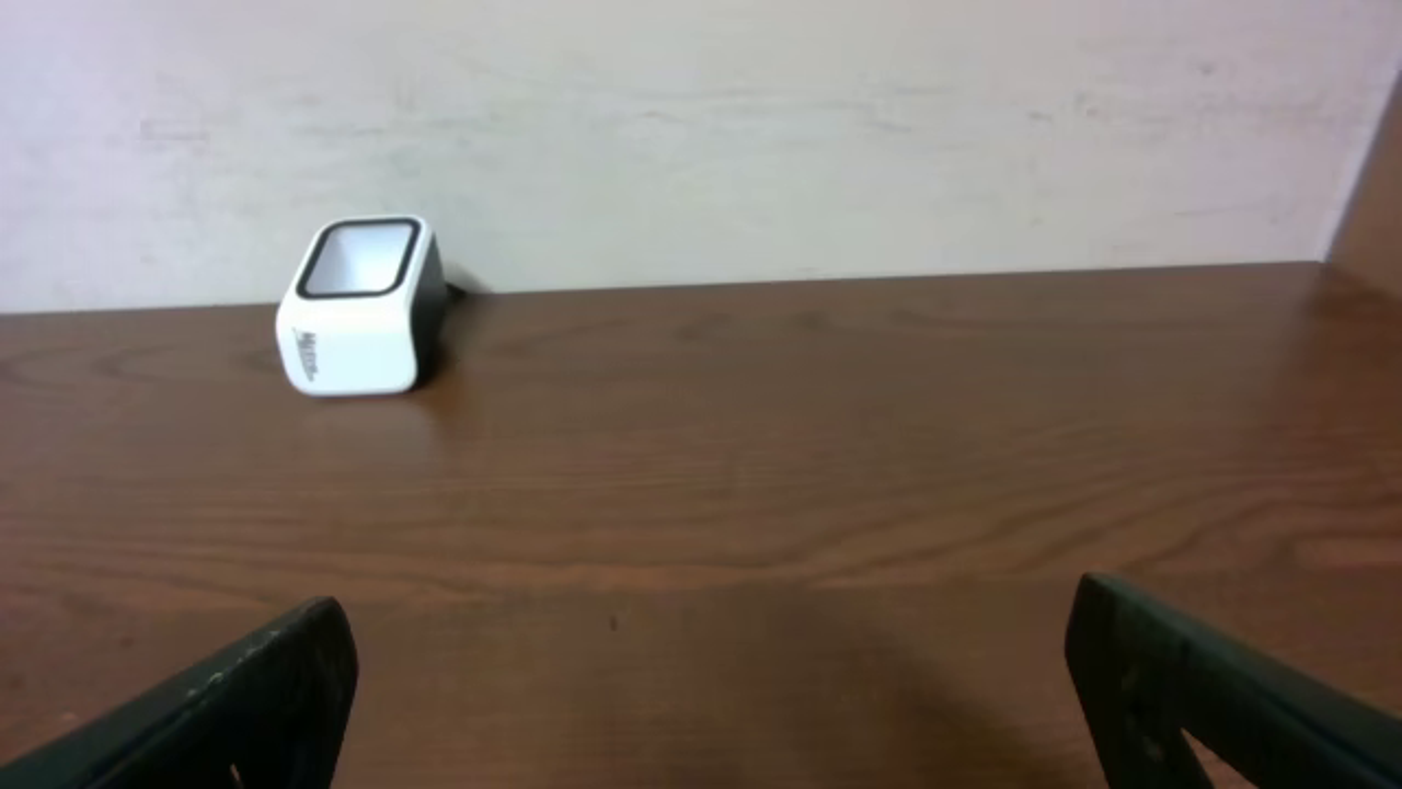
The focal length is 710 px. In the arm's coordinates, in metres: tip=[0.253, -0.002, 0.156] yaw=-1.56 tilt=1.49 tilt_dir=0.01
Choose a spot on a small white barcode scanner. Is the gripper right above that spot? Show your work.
Small white barcode scanner: pixel (358, 307)
Spot straight below the gripper: below the picture
Offset right in the picture ≈ -0.217 m
Offset up in the picture ≈ 0.347 m
Picture right, in the arm's axes = (cos(yaw), sin(yaw)) = (cos(-1.56), sin(-1.56)) = (0.011, -1.000)
Picture up, in the arm's axes = (-sin(yaw), cos(yaw)) = (1.000, 0.011)
Move = offset right · picture right + offset up · picture up = -0.217 · (0.011, -1.000) + 0.347 · (1.000, 0.011) = (0.345, 0.221) m
New position = tip + move = (0.253, -0.002) + (0.345, 0.221) = (0.598, 0.219) m
Distance to move = √(0.345² + 0.221²) = 0.410 m
Lined up (within 0.02 m)? 0.410 ≥ 0.02, so no
